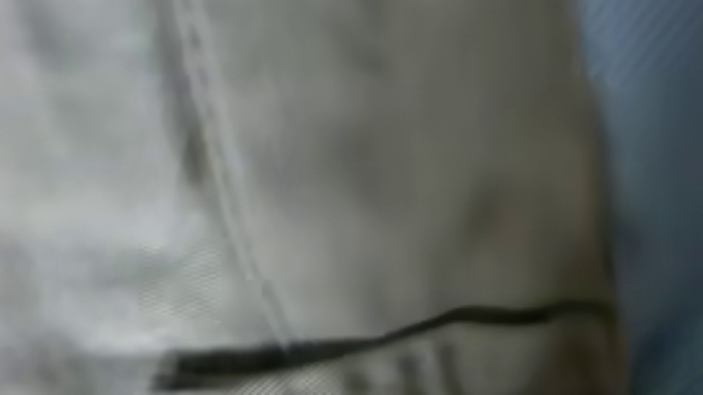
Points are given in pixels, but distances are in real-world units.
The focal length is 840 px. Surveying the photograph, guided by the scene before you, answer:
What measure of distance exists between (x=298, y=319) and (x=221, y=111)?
0.083 feet

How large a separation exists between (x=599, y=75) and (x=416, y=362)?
0.123ft

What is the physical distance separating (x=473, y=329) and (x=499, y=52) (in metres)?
0.030

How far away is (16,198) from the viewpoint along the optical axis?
10.9cm

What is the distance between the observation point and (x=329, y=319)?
0.097m

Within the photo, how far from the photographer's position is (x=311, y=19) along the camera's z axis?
88 millimetres

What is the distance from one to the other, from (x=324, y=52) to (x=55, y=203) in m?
0.041

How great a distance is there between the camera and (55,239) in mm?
109

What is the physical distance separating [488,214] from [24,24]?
0.187ft

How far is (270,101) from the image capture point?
0.092 m

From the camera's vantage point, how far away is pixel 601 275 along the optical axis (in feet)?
0.271

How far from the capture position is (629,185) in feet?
0.259

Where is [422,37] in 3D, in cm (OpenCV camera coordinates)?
(0.7, -1.6, 8.4)

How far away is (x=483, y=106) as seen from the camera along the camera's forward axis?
3.28 inches

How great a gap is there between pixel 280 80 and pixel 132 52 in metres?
0.018

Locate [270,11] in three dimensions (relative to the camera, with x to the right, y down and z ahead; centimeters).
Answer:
(-0.8, -1.9, 8.9)

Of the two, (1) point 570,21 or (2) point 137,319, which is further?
(2) point 137,319

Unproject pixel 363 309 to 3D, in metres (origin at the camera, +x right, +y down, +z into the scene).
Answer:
(0.002, 0.013, 0.095)

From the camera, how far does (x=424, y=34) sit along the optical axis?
0.275 ft

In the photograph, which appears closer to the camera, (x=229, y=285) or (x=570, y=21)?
(x=570, y=21)
